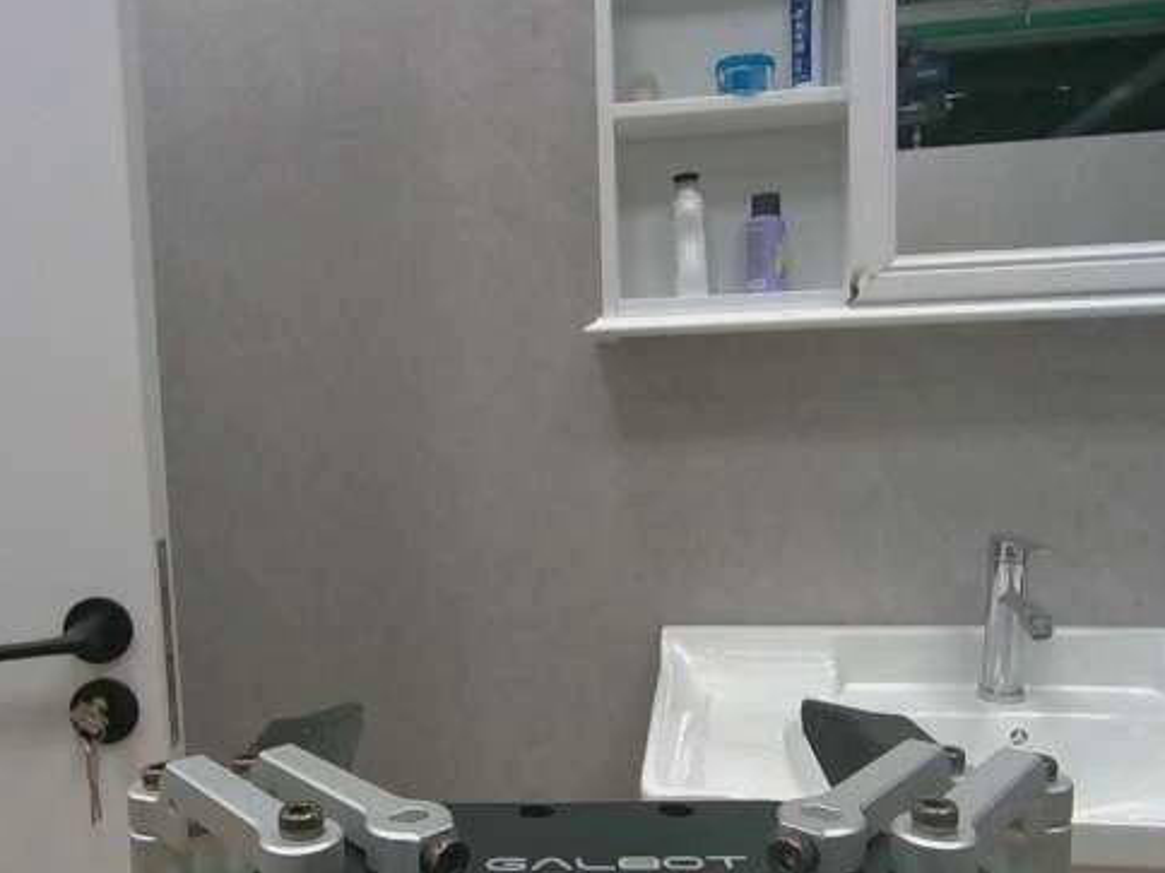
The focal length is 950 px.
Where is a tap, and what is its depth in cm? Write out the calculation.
Position in the image: (1016, 621)
Edges: (1012, 700), (1024, 537)
Size in pixels = sqrt((1024 - 1012)^2 + (700 - 537)^2) = 163 px
Real size: about 19.6 cm
Depth = focal length * real size / size in pixels = 950 * 19.6 / 163 = 114.2 cm
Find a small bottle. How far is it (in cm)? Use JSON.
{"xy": [689, 200], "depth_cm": 117.1}
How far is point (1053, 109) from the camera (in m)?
1.03
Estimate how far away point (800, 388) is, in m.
1.18
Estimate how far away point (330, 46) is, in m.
1.25
